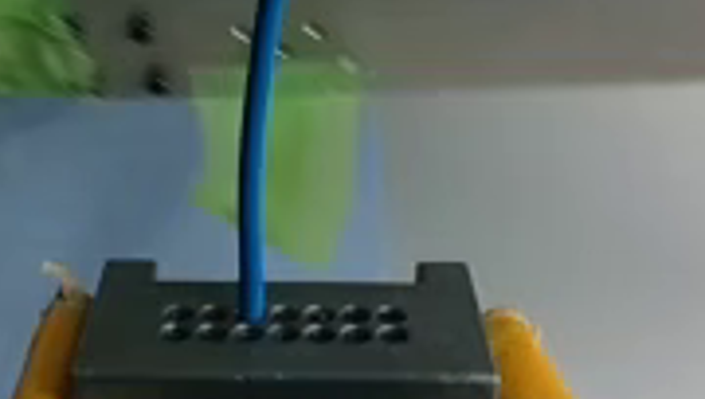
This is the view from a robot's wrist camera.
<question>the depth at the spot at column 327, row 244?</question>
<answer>49.5 centimetres</answer>
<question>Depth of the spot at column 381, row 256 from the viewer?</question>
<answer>66.5 centimetres</answer>
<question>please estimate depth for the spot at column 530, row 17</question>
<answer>47.4 centimetres</answer>
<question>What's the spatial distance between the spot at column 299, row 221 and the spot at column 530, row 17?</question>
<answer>12.6 centimetres</answer>
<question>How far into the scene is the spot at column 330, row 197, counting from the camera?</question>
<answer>50.7 centimetres</answer>
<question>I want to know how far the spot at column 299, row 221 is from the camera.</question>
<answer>49.9 centimetres</answer>
